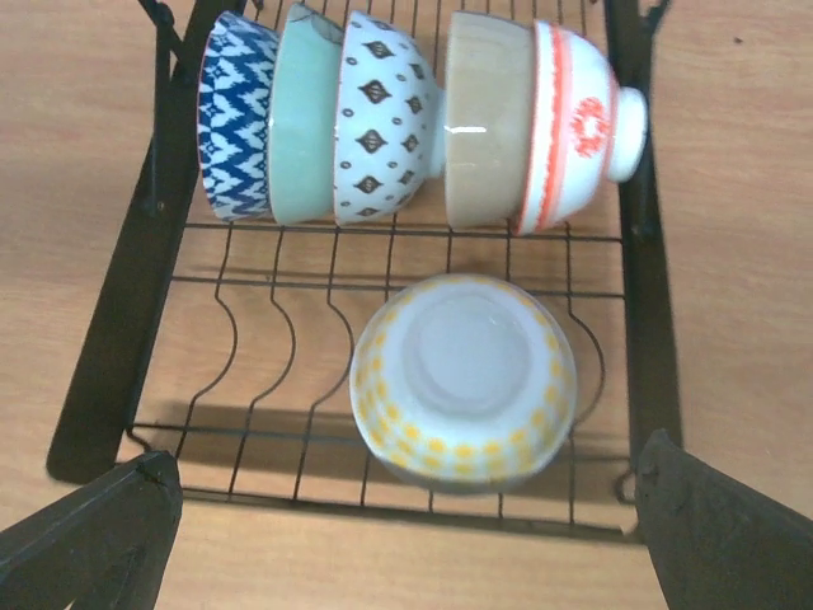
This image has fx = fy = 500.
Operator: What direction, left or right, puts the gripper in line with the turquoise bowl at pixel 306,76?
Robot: left
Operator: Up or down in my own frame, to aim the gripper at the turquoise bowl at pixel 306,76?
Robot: up
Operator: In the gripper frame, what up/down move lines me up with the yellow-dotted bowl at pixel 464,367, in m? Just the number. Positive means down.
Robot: 0.052
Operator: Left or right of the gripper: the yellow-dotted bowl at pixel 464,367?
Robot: right
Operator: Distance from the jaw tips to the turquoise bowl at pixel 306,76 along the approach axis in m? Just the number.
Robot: 0.187
